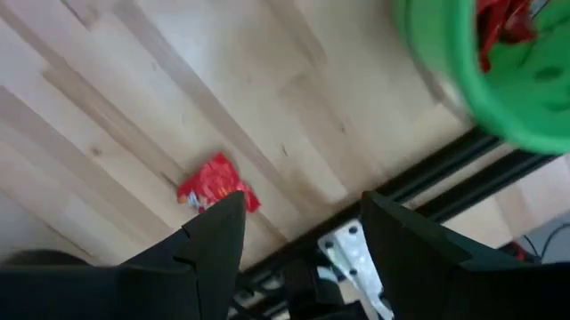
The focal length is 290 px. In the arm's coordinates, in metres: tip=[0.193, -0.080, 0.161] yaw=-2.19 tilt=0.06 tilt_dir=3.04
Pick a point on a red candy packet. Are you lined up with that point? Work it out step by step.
Red candy packet: pixel (215, 181)
Spot straight below the gripper: (290, 102)
Gap right in the image: about -0.072 m
Gap up in the image: about -0.070 m
Image right, in the arm's axes = (cos(yaw), sin(yaw)) = (cos(-2.19), sin(-2.19)) = (-0.580, -0.814)
Image up, in the arm's axes = (-sin(yaw), cos(yaw)) = (0.814, -0.580)
Move = gap right * image right + gap up * image up = -0.072 * (-0.580, -0.814) + (-0.070) * (0.814, -0.580) = (-0.015, 0.099) m
Target = tip + move = (0.193, -0.080) + (-0.015, 0.099) = (0.178, 0.019) m
Length of the move = sqrt((-0.015)^2 + 0.099^2) = 0.100 m
Lined up (within 0.02 m)? 0.100 >= 0.02, so no
